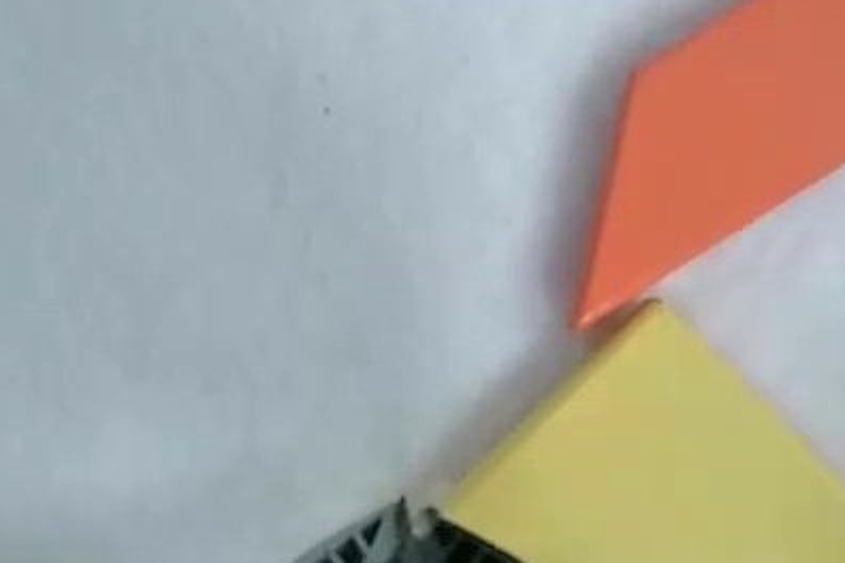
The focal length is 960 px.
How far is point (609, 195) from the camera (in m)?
0.126
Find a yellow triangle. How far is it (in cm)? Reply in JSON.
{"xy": [696, 519], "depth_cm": 12.9}
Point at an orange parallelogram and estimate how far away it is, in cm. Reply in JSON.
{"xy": [771, 92], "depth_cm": 12.4}
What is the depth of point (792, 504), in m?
0.129
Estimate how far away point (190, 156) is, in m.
0.134
